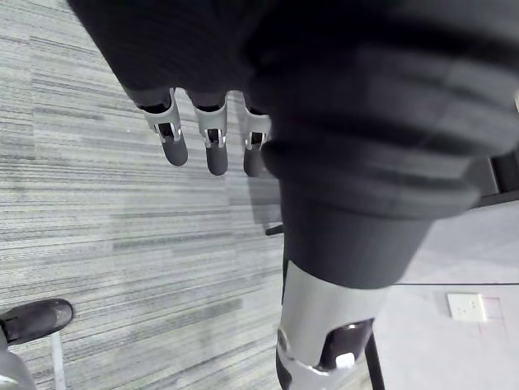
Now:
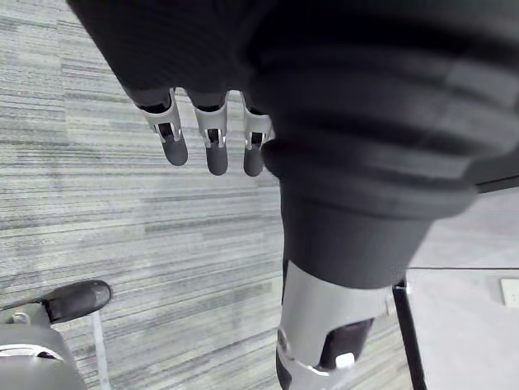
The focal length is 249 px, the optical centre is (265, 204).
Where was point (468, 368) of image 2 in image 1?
[424, 377]
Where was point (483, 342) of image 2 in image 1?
[436, 351]
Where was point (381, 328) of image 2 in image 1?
hidden
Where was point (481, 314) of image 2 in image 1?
[433, 324]
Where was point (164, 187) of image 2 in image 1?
[135, 203]
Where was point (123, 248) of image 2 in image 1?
[89, 265]
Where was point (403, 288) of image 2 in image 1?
hidden
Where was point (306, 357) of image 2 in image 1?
on the gripper
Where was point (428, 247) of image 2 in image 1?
hidden
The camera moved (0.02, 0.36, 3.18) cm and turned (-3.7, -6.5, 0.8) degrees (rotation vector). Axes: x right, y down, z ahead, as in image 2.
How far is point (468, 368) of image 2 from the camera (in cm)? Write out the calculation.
In image 1: (424, 377)
Lens distortion: small
Without the rotation = (424, 377) rotated by (3.7, 6.5, -0.8) degrees = (461, 365)
Disparity in x = 461 - 468 = -7 px, too small to triangulate
Depth ≈ 85.4 cm
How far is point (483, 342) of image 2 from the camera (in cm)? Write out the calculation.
In image 1: (436, 351)
Lens distortion: small
Without the rotation = (436, 351) rotated by (3.7, 6.5, -0.8) degrees = (476, 339)
Disparity in x = 476 - 483 = -7 px, too small to triangulate
Depth ≈ 81.4 cm
